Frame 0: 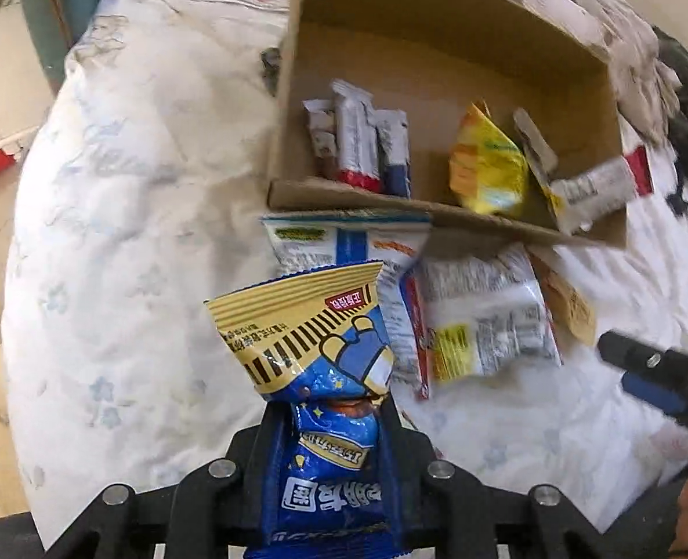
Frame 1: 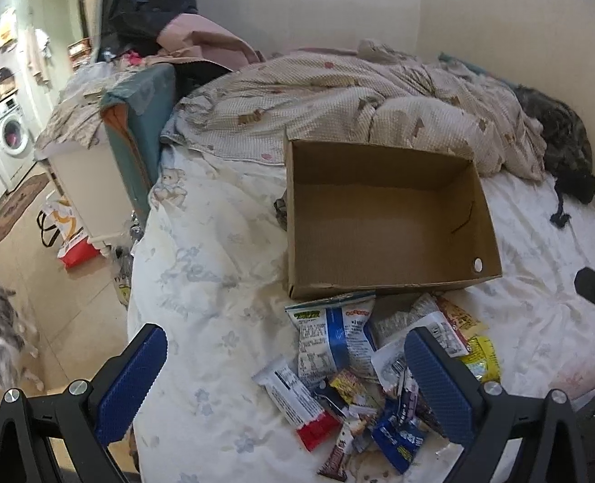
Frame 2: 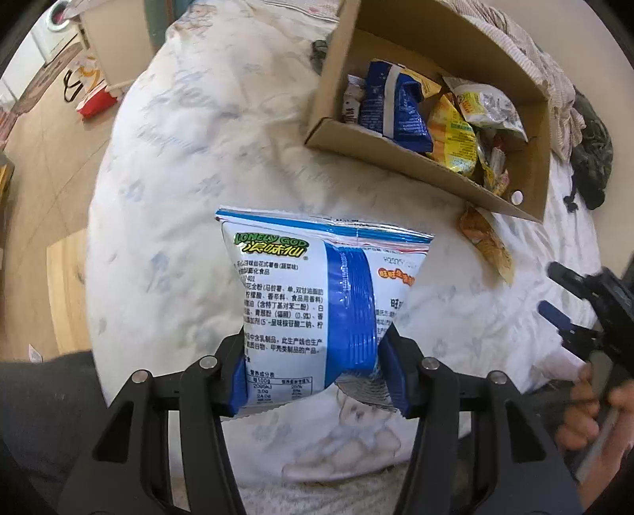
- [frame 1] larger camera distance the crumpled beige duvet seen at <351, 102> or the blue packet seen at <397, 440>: the crumpled beige duvet
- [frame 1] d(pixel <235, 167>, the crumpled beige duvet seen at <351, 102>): 31.7 cm
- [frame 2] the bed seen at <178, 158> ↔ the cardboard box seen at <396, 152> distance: 18.5 cm
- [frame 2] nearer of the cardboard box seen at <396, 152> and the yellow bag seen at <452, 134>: the cardboard box
